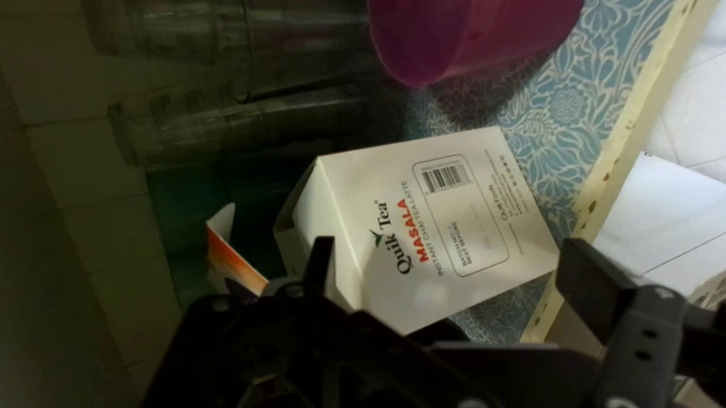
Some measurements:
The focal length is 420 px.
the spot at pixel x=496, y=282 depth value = 22.0 cm
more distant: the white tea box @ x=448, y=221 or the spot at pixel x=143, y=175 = The spot at pixel x=143, y=175
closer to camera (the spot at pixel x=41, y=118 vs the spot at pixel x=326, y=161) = The spot at pixel x=326, y=161
